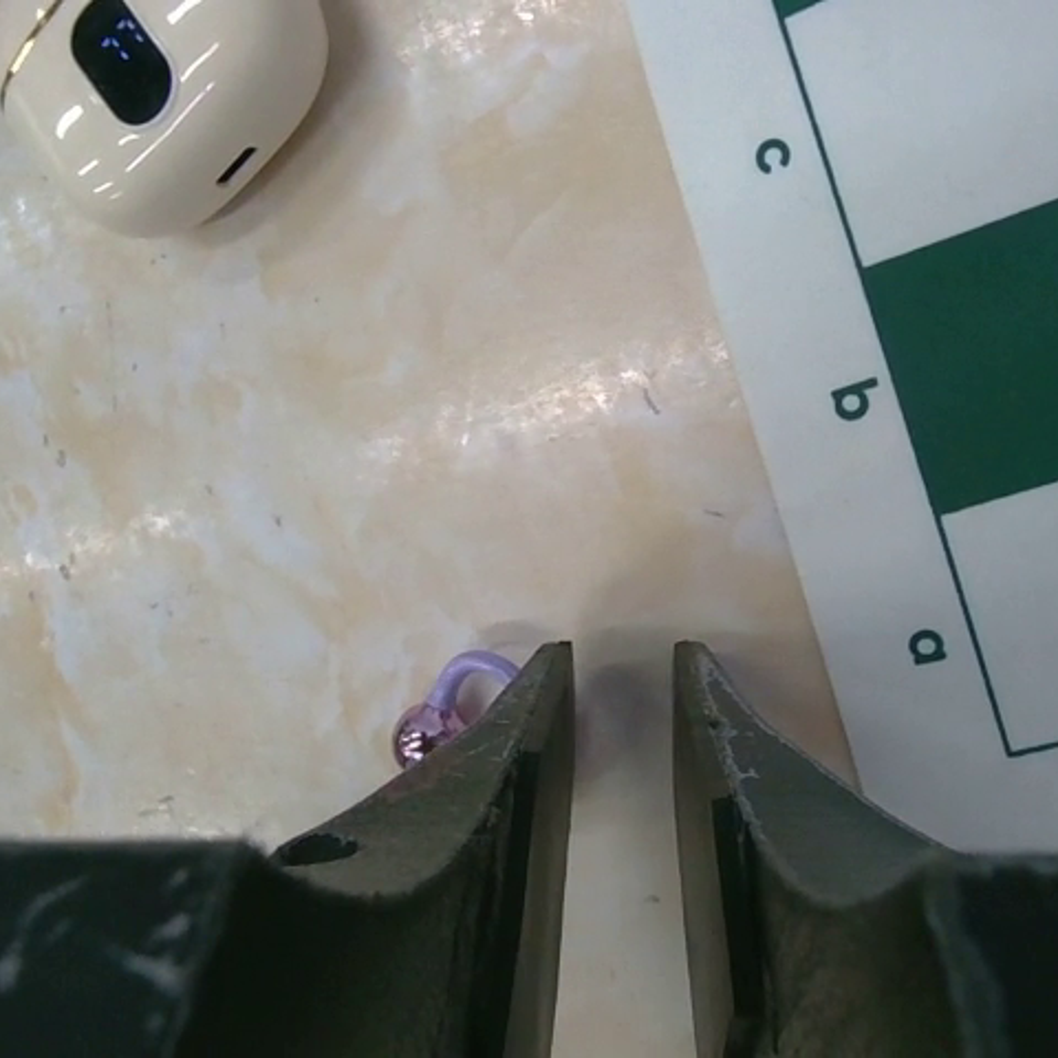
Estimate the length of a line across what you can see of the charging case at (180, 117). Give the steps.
Actual span ≈ 4.7 cm
Opposite edges: (7, 117), (303, 117)
Span in pixels = 303 - 7 = 296 px
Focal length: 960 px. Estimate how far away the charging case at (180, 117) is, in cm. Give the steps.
Depth = focal length × actual span / span in pixels = 960 × 4.7 / 296 = 15.2 cm
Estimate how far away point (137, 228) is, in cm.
15.7
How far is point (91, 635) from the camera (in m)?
0.186
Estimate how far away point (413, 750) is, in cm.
16.0
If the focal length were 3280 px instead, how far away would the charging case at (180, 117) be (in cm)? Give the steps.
Depth = focal length × actual span / span in pixels = 3280 × 4.7 / 296 = 52.1 cm
